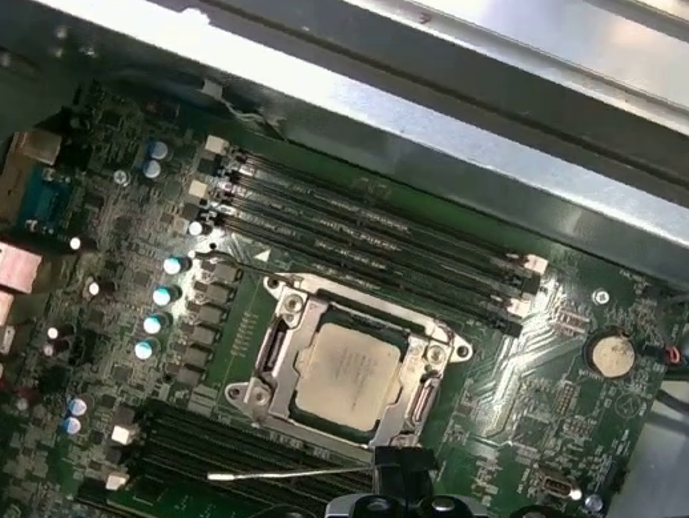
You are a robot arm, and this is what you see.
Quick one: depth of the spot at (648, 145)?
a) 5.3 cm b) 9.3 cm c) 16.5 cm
b) 9.3 cm
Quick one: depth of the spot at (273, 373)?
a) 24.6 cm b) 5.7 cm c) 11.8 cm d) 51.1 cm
a) 24.6 cm
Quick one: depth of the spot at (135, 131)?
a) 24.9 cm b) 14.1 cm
a) 24.9 cm
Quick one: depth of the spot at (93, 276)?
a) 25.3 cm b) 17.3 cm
a) 25.3 cm
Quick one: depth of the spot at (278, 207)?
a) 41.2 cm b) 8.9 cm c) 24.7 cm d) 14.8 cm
c) 24.7 cm
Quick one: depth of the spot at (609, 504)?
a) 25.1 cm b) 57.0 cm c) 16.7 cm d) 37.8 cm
a) 25.1 cm
